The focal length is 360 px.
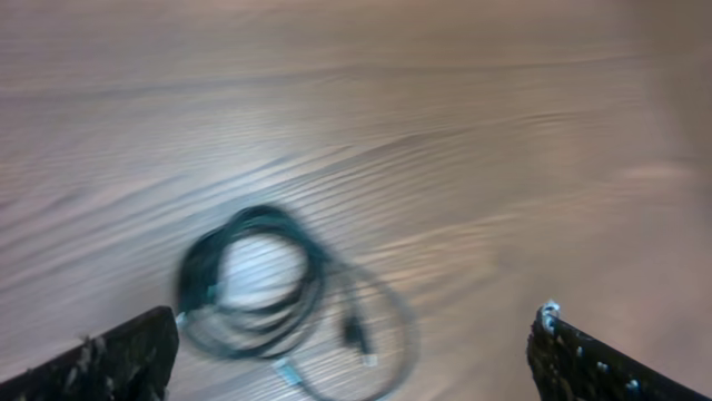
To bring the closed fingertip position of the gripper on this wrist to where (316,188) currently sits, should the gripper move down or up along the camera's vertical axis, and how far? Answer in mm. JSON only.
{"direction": "up", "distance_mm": 47}

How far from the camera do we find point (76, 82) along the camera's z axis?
32.2 centimetres

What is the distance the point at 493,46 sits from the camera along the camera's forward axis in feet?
1.814

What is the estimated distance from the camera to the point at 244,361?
327 mm

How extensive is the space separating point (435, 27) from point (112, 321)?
0.515m

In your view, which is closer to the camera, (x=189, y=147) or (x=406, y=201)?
(x=189, y=147)

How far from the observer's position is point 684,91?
74.7 cm

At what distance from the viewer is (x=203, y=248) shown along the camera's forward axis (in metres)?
0.334

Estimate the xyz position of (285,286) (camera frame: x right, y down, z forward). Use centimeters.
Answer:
(-7.1, 8.4, 35.6)

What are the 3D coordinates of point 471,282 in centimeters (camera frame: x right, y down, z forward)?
(14.0, 9.9, 44.3)

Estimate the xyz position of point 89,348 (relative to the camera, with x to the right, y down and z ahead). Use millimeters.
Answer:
(-51, 28, 68)

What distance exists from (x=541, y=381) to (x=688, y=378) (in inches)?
28.08

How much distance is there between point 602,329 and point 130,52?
680 mm

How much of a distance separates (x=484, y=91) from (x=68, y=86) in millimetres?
490

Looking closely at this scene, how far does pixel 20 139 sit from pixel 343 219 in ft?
0.955

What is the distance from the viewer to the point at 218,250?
33.8 cm

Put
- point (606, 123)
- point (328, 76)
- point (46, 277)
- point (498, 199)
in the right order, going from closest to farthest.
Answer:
point (46, 277), point (328, 76), point (498, 199), point (606, 123)

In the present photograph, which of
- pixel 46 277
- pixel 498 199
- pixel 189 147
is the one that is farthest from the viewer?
pixel 498 199

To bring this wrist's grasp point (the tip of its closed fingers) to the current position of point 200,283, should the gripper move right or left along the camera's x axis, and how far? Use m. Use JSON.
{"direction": "left", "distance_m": 0.141}

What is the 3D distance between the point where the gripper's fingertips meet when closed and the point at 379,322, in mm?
307

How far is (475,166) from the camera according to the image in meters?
0.485

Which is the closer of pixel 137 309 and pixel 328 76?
pixel 137 309

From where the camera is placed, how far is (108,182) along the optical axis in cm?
31.6

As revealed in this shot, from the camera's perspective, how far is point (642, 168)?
0.640m

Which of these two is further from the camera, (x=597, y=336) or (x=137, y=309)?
(x=597, y=336)

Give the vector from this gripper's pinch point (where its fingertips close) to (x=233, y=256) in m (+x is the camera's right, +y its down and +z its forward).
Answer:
(-0.117, 0.019, 0.248)

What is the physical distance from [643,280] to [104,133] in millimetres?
757
